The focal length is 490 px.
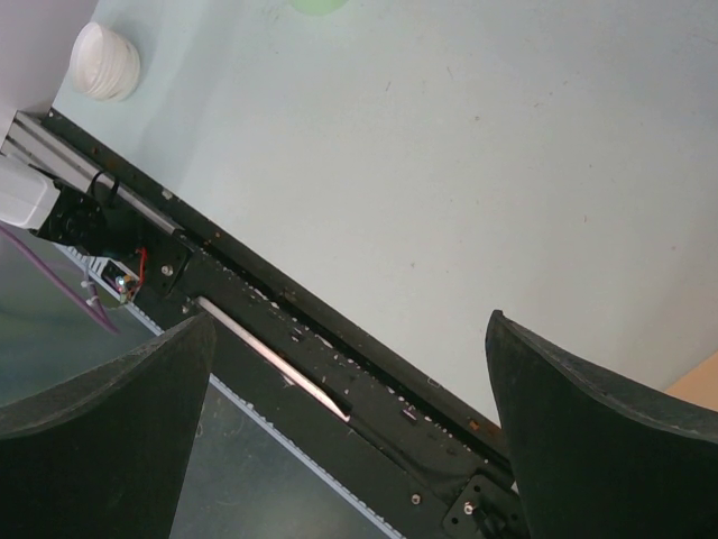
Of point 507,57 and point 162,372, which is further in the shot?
point 507,57

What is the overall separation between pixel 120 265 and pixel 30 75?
13.76 inches

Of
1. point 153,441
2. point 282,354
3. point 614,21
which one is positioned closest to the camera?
point 153,441

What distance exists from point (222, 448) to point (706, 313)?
20.38 inches

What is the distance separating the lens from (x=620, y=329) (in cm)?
43.7

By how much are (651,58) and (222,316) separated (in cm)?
51.7

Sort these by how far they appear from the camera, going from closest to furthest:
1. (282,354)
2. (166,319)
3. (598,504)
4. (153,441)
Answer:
(598,504), (153,441), (282,354), (166,319)

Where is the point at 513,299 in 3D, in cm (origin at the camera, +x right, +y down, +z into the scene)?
(15.0, 2.9, 47.1)

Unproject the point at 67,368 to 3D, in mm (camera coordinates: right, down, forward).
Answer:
(-413, 141, 675)

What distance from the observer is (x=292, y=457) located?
1.775 ft

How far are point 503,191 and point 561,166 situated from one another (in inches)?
2.26

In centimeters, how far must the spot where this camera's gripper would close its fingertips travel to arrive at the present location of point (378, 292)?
37.2

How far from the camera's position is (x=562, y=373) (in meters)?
0.097

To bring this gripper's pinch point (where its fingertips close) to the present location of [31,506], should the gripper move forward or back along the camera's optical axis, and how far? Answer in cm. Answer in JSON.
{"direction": "back", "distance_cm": 8.6}

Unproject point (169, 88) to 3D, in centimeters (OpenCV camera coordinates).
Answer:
(-25.0, -23.9, 63.3)

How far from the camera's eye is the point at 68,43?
741 mm

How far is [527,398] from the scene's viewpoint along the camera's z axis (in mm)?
113

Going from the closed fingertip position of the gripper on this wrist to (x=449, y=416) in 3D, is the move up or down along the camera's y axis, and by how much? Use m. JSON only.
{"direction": "down", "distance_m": 0.131}

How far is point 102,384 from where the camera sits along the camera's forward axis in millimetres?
90

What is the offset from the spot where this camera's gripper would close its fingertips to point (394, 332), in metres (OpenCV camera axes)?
(0.041, 0.050, 0.363)

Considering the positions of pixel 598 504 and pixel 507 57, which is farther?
pixel 507 57

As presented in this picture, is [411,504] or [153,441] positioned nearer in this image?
[153,441]

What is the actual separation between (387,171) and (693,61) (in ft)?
0.962

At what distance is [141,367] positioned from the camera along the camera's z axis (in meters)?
0.099

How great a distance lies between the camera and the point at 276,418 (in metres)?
0.549

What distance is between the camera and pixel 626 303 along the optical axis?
1.432ft

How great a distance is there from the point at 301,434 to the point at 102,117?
1.692 ft
